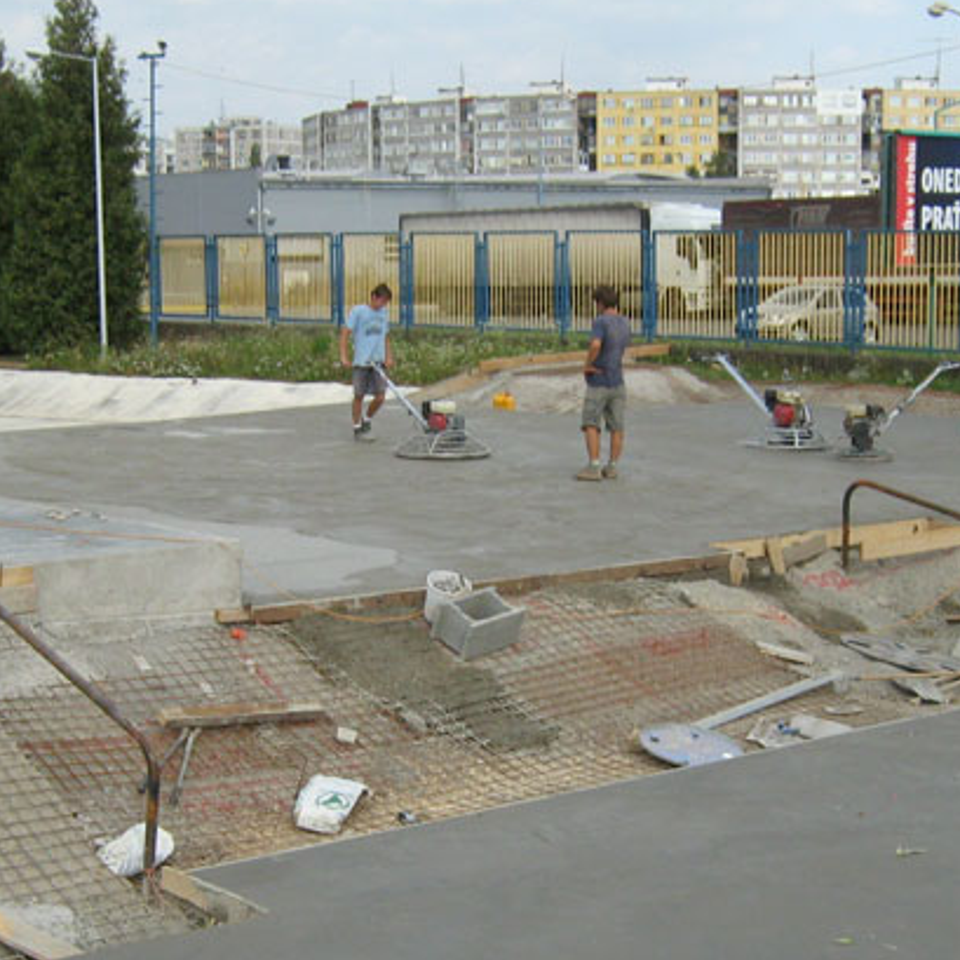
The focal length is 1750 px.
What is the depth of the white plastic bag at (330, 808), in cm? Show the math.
Endpoints: (297, 794), (368, 793)
True size ~ 33.9 cm
Size in pixels = sqrt((368 - 297)**2 + (794 - 793)**2) = 71 px
Depth = focal length * true size / size in pixels = 1750 * 33.9 / 71 = 835.6 cm
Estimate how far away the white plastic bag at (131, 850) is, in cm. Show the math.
Endpoints: (103, 865), (172, 834)
True size ~ 33.1 cm
Size in pixels = sqrt((172 - 103)**2 + (865 - 834)**2) = 76 px
Depth = focal length * true size / size in pixels = 1750 * 33.1 / 76 = 762.2 cm
